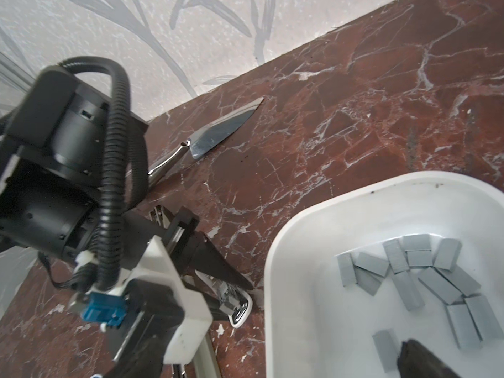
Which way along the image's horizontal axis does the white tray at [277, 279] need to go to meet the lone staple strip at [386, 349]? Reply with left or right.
right
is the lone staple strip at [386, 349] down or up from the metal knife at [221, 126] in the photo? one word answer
down
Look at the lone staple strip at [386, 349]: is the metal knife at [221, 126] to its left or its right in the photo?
left
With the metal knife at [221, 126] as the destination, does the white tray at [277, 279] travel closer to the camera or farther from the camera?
farther
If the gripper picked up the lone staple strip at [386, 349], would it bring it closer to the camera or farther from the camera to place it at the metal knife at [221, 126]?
farther
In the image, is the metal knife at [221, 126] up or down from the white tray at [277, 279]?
up
